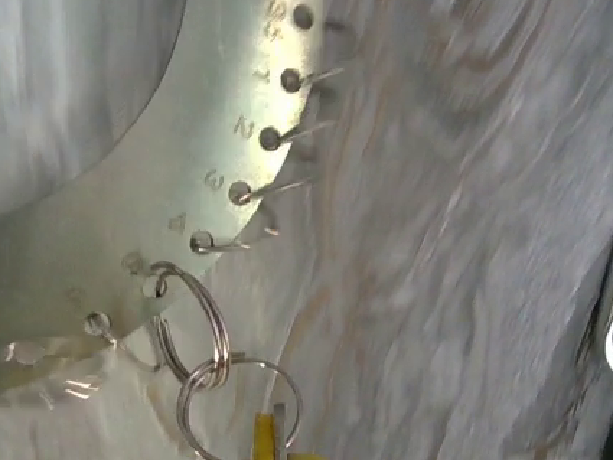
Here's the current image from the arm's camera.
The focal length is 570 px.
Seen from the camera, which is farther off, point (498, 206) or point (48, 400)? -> Point (498, 206).
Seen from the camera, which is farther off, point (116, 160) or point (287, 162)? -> Point (287, 162).
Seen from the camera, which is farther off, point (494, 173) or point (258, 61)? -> Point (494, 173).
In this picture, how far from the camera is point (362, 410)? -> Approximately 0.161 m.
